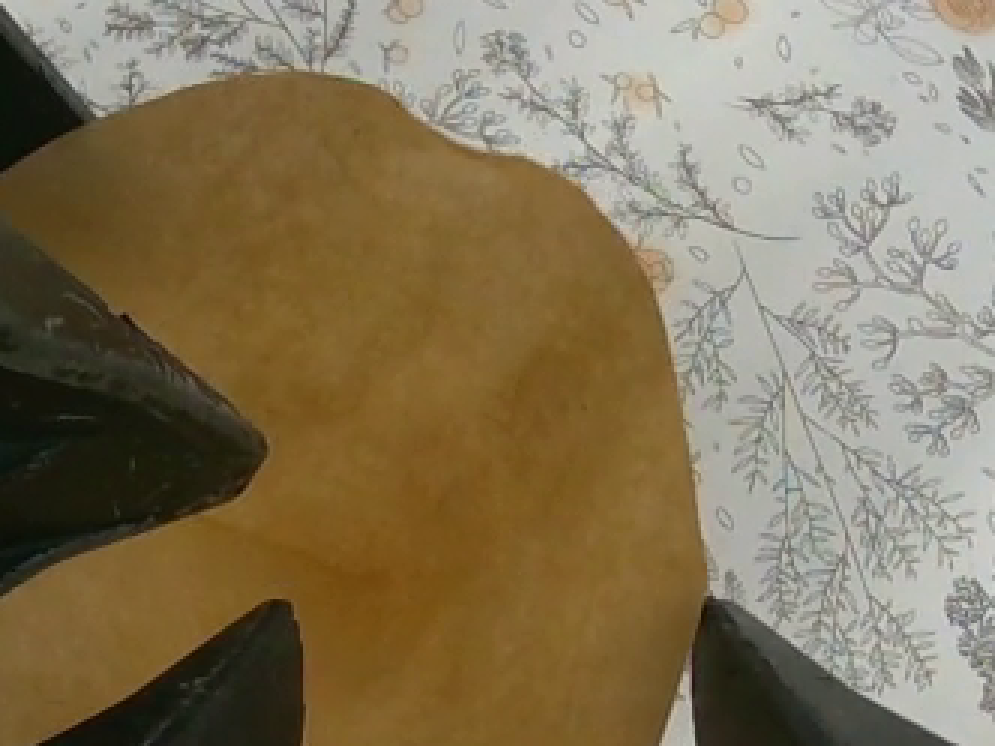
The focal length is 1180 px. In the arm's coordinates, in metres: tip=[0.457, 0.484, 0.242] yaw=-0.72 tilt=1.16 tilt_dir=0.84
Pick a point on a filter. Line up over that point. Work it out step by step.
Filter: at (406, 501)
Going straight down, the gripper lands at: (487, 649)
Error right in the picture: about -0.013 m
Error up in the picture: about 0.024 m
Picture right, in the arm's axes = (cos(yaw), sin(yaw)) = (cos(-0.72), sin(-0.72)) = (0.752, -0.659)
Picture up, in the arm's axes = (-sin(yaw), cos(yaw)) = (0.659, 0.752)
Move = error right * picture right + error up * picture up = -0.013 * (0.752, -0.659) + 0.024 * (0.659, 0.752) = (0.006, 0.027) m
Goal = tip + move = (0.457, 0.484) + (0.006, 0.027) = (0.463, 0.511) m
Length of the move = sqrt(0.006^2 + 0.027^2) = 0.028 m
Lined up before moving (within 0.02 m)? 0.028 >= 0.02, so no
